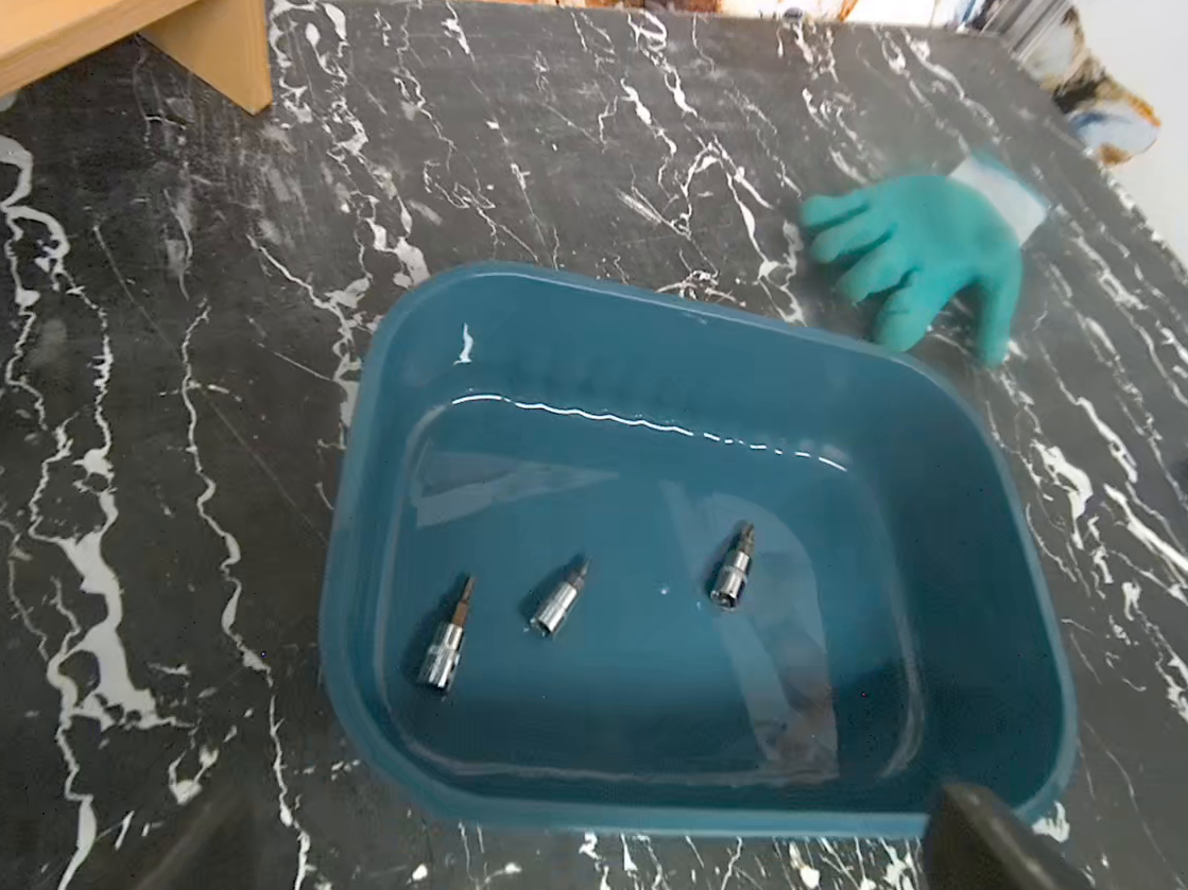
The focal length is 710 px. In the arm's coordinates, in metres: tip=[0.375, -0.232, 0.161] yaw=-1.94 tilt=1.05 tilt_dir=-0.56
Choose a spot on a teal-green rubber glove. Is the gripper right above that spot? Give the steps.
Teal-green rubber glove: at (927, 240)
Spot straight below the gripper: (440, 861)
Gap right in the picture ≈ 0.244 m
Gap up in the picture ≈ 0.294 m
Picture right, in the arm's axes = (cos(yaw), sin(yaw)) = (cos(-1.94), sin(-1.94)) = (-0.361, -0.933)
Picture up, in the arm's axes = (-sin(yaw), cos(yaw)) = (0.933, -0.361)
Move = gap right * picture right + gap up * picture up = 0.244 * (-0.361, -0.933) + 0.294 * (0.933, -0.361) = (0.186, -0.334) m
Goal = tip + move = (0.375, -0.232) + (0.186, -0.334) = (0.561, -0.566) m
Distance to move = sqrt(0.186^2 + (-0.334)^2) = 0.382 m
Lined up (within 0.02 m)? 0.382 >= 0.02, so no
